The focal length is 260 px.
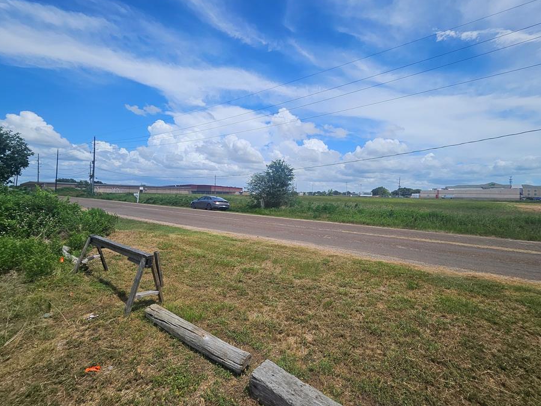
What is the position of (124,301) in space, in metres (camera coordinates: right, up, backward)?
(-2.46, -1.67, -4.65)

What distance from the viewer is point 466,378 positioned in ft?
8.67

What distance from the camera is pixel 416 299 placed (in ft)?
14.3

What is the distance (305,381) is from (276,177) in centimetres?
2330

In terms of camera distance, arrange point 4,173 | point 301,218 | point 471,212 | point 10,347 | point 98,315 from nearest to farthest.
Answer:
point 10,347, point 98,315, point 4,173, point 301,218, point 471,212

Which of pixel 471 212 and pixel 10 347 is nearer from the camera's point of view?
pixel 10 347

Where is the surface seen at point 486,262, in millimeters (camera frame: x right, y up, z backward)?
(6206, -1715, -7228)

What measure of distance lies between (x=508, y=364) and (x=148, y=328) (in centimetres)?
438

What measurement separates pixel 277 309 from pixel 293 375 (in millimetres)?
1594

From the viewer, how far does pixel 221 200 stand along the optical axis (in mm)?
26716

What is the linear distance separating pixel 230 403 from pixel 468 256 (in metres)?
8.43

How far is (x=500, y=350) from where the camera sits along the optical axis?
303cm

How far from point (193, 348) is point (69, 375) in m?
1.20

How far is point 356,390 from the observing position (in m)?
2.58

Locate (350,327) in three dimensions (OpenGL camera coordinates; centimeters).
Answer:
(113, -174, -363)

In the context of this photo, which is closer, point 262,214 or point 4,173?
point 4,173

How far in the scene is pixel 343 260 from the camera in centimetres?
668

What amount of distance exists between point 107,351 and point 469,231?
16.2m

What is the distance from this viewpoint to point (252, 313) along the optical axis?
4070 millimetres

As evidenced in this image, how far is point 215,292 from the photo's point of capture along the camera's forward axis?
4869mm

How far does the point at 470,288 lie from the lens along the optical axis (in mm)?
4803

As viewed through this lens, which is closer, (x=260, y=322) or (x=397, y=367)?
(x=397, y=367)

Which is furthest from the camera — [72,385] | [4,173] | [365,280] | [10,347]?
[4,173]
